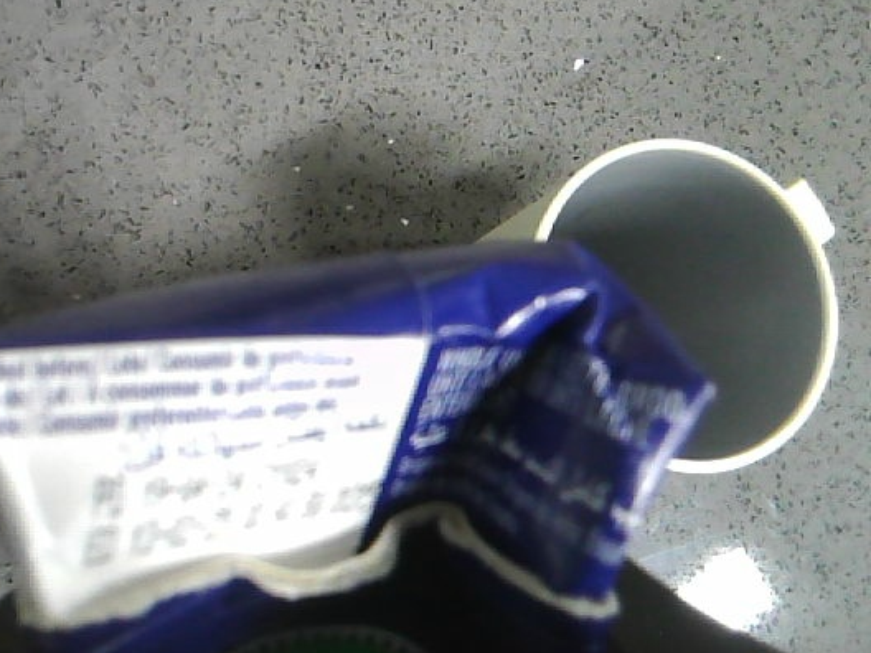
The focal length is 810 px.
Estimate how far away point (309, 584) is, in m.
0.072
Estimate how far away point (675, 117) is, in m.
0.326
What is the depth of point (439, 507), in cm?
8.0
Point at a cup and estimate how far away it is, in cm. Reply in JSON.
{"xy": [718, 244], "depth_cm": 22.9}
